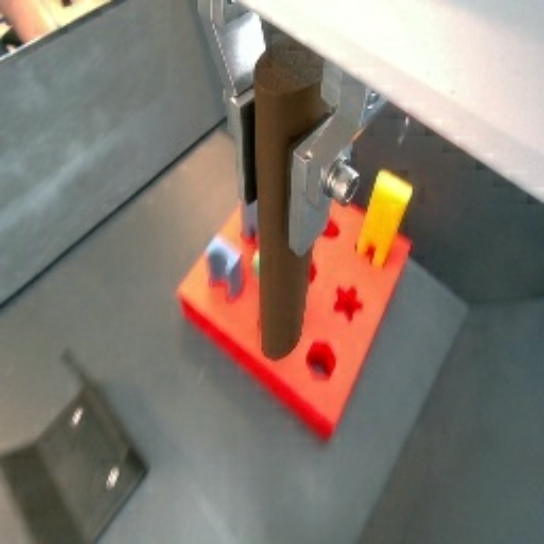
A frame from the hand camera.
Q: Distance, pixel <355, 330> to the thick red holed board at <321, 341>? In inches, please. Just the number.
A: 1.7
Q: From this vantage point, how far off is the long slender brown oval peg at <283, 213>? In inches, please. Just the number.
A: 5.9
Q: Give me the depth of pixel <113, 200>. In inches, please. Just the number.
A: 21.3
Q: Compared with pixel <345, 436>, is pixel <243, 139> farther from the camera?
A: No
Q: The glossy red board at <290, 379>: more than 10in from the lens or not?
A: Yes
